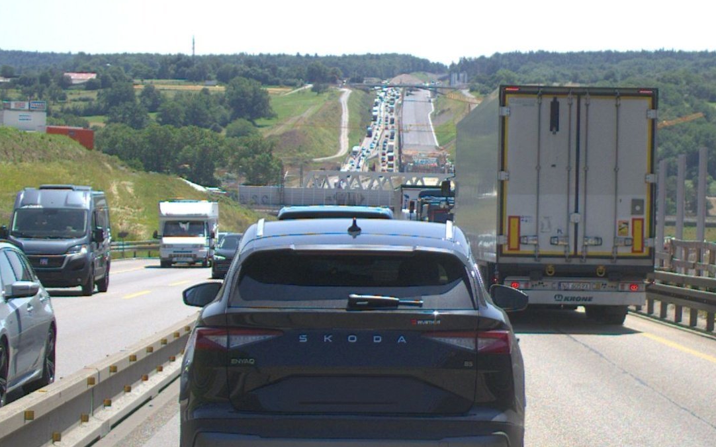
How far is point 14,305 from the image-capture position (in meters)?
19.2

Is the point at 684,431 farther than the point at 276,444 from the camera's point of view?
Yes

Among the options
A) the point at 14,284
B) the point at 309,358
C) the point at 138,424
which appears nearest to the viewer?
the point at 309,358

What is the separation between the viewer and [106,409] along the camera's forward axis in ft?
54.4

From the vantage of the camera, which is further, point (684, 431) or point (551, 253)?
point (551, 253)

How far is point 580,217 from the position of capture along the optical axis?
36790mm

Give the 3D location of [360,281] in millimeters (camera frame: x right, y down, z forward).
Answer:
(14, 283, 11093)

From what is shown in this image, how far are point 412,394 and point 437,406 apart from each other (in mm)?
136

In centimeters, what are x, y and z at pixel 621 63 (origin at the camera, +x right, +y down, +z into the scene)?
(427, -258, 3678)

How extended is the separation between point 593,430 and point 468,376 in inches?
292

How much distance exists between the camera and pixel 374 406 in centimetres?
1100

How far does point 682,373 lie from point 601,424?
23.2 feet

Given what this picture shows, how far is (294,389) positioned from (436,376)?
69cm

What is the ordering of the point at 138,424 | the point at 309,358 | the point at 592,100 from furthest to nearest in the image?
the point at 592,100
the point at 138,424
the point at 309,358

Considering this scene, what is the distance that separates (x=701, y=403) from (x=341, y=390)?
431 inches

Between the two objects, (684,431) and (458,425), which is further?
(684,431)

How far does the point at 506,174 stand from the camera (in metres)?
40.5

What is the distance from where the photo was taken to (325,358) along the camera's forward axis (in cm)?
1097

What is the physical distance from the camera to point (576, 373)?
83.0ft

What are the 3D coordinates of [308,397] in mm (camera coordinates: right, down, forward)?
(-233, 825, 10778)

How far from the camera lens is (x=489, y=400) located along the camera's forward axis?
36.1 ft

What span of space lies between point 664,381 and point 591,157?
1281cm

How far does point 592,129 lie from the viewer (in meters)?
36.8
